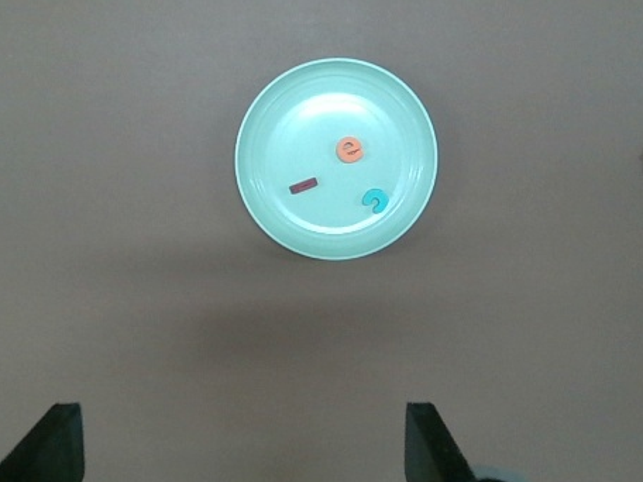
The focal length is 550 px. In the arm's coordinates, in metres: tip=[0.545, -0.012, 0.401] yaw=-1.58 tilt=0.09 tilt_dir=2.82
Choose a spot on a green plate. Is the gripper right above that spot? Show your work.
Green plate: at (312, 113)
Where the gripper would land: (281, 200)
Offset right in the picture ~ 0.031 m
Offset up in the picture ~ 0.087 m
Picture right, in the arm's axes = (cos(yaw), sin(yaw)) = (cos(-1.58), sin(-1.58)) = (-0.009, -1.000)
Picture up, in the arm's axes = (-sin(yaw), cos(yaw)) = (1.000, -0.009)
Move = offset right * picture right + offset up * picture up = 0.031 * (-0.009, -1.000) + 0.087 * (1.000, -0.009) = (0.087, -0.032) m
Goal = tip + move = (0.545, -0.012) + (0.087, -0.032) = (0.632, -0.044) m
Length of the move = sqrt(0.087**2 + (-0.032)**2) = 0.093 m
Lined up (within 0.02 m)? 0.093 >= 0.02, so no
